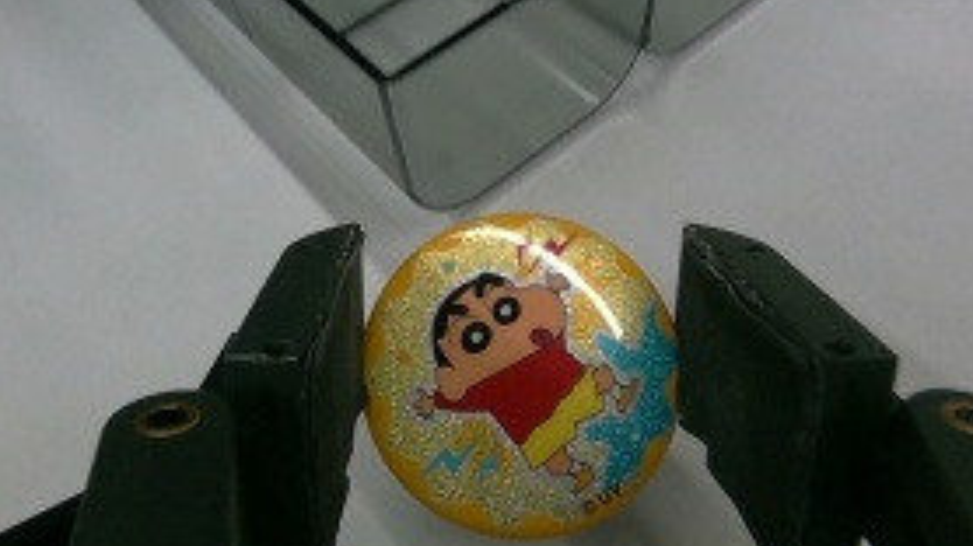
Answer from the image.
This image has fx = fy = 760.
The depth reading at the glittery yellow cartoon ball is 3.5in.
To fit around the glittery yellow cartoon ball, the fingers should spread 1.4in.
